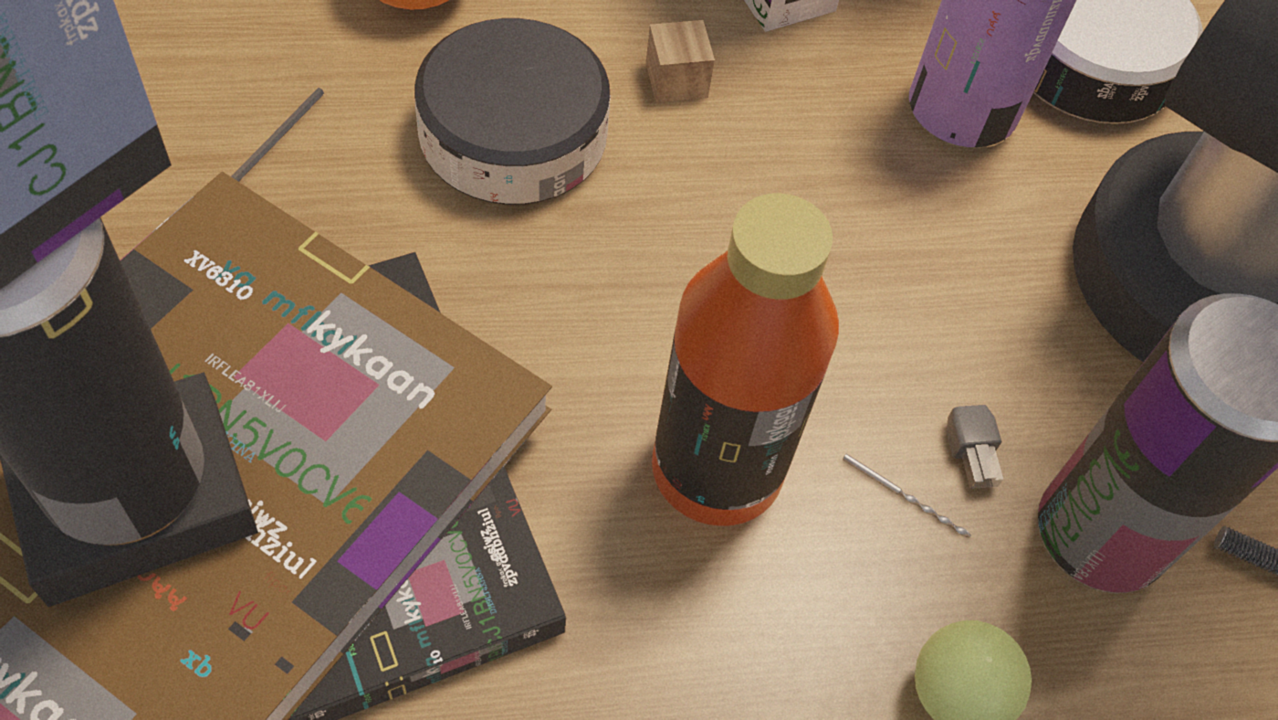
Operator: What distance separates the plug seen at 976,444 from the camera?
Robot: The camera sees the plug seen at 976,444 at a depth of 20.8 inches.
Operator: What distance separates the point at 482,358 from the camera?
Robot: The camera sees the point at 482,358 at a depth of 19.9 inches.
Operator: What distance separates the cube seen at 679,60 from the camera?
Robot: The camera sees the cube seen at 679,60 at a depth of 23.8 inches.
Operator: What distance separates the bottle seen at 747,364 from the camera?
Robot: The camera sees the bottle seen at 747,364 at a depth of 16.5 inches.
